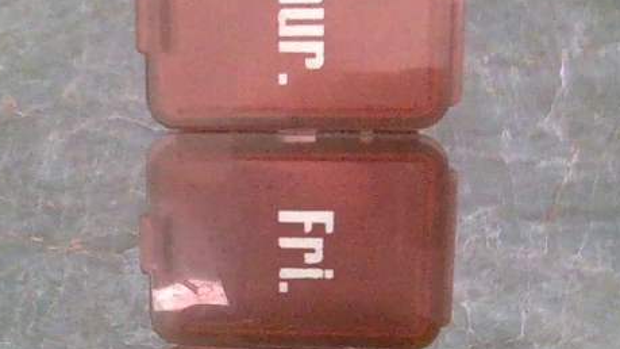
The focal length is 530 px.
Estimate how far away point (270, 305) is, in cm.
6.9
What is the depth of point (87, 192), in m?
0.385
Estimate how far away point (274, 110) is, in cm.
6.5
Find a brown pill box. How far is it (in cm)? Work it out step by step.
Location: (292, 15)
Edge pixels: (137, 16), (462, 16)
Size in pixels = 462 − 137 = 325 px
True size ≈ 4.0 cm
Distance = focal length × true size / size in pixels = 530 × 4.0 / 325 = 6.5 cm
